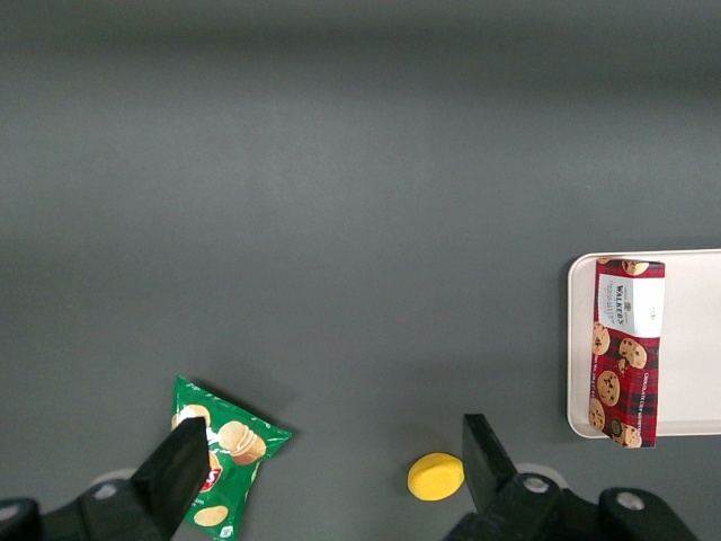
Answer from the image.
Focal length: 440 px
How much is the distance from the tray at (694, 338) to the red cookie box at (625, 349)?
a) 6 in b) 10 in
a
How much is the distance from the spot at pixel (224, 250) to the spot at pixel (533, 49)?
a) 20 in b) 32 in
a
How much is the distance from the spot at pixel (308, 17) to the spot at pixel (493, 377)?
a) 22 in b) 5 in c) 11 in
a
How much is the distance from the spot at pixel (408, 298) to the spot at pixel (5, 384)?
a) 17 in b) 24 in
b
how far away is the tray at (694, 338) from the camera in this shot
a) 24 in b) 47 in
a
Tell me the distance from the camera to the red cookie box at (625, 349).
a) 22 in b) 130 in c) 72 in d) 40 in
a
How far is the spot at pixel (5, 384) from me, looking through this camera?
a) 18 in b) 9 in c) 13 in d) 25 in
d
